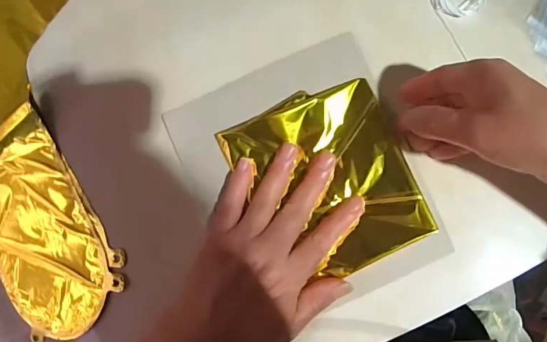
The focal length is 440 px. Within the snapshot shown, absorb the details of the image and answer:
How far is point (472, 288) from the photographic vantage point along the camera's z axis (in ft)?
1.003

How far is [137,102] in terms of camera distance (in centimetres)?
35.6

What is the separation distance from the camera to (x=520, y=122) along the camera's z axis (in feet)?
0.703

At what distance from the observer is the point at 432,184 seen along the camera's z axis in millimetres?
318

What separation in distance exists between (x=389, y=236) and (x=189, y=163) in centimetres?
19.7

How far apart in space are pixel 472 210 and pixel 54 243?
34.9cm

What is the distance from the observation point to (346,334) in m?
0.313

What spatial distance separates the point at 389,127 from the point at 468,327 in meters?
0.275

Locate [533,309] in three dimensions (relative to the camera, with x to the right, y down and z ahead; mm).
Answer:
(655, 347, 925)

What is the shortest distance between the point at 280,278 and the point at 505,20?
289mm

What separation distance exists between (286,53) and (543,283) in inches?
39.22

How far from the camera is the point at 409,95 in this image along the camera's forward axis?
0.996ft

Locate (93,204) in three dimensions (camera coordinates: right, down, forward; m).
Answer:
(-0.153, 0.025, 0.347)

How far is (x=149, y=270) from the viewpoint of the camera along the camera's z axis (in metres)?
0.334

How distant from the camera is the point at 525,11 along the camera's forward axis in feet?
1.074

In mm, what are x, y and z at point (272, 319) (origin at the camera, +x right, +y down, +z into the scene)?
(-2, 102, 289)

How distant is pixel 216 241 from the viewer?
1.017 feet
